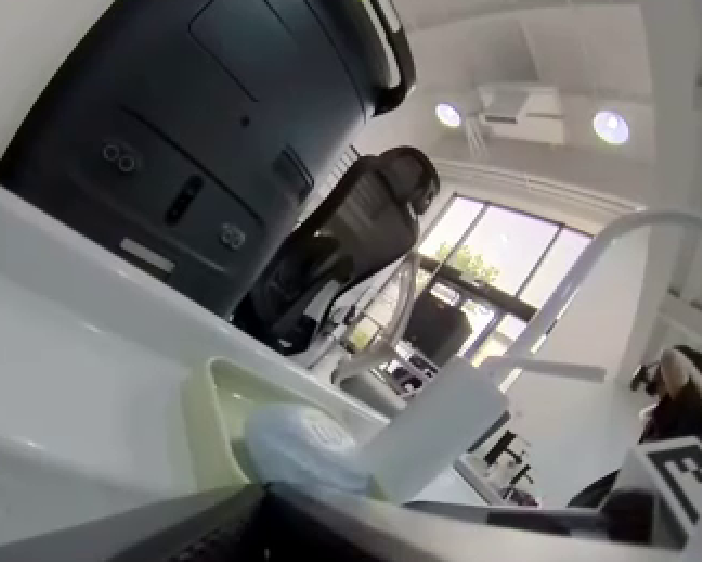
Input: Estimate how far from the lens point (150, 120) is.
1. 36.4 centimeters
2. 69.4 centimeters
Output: 1
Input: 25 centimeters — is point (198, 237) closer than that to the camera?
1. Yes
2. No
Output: 2
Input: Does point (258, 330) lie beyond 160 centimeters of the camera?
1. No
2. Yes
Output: 1
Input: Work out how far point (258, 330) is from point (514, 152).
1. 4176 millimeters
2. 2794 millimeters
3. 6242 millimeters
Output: 3
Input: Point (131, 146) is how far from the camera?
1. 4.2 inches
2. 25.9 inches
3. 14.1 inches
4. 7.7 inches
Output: 3
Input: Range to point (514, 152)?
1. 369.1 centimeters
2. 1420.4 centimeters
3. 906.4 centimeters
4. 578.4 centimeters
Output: 4
